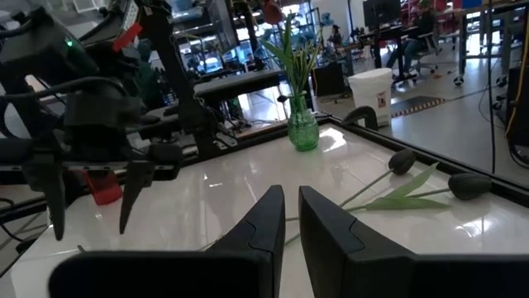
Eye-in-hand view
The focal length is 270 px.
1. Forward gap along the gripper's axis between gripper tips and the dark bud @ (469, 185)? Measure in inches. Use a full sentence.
Counting only the direction the gripper points, the dark bud @ (469, 185) is ahead of the jaw tips by 8.3 in.
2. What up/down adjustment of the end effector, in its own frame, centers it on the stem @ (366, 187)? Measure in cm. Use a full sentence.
The TCP, moving up or down in gripper coordinates to center on the stem @ (366, 187), needs to go 15.3 cm down.
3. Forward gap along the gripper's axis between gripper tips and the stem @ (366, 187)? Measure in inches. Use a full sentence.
Counting only the direction the gripper points, the stem @ (366, 187) is ahead of the jaw tips by 11.2 in.
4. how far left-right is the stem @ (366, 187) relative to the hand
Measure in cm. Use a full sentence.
Measured left/right from the fingertips, the stem @ (366, 187) sits 15.0 cm to the right.
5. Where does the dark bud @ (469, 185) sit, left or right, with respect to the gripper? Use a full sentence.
To bring the tool in line with the dark bud @ (469, 185), nudge it right.
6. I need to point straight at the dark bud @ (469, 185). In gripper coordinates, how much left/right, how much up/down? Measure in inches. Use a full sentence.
To line the gripper up with the dark bud @ (469, 185) in its own frame, it should move 10.0 in to the right and 4.3 in down.
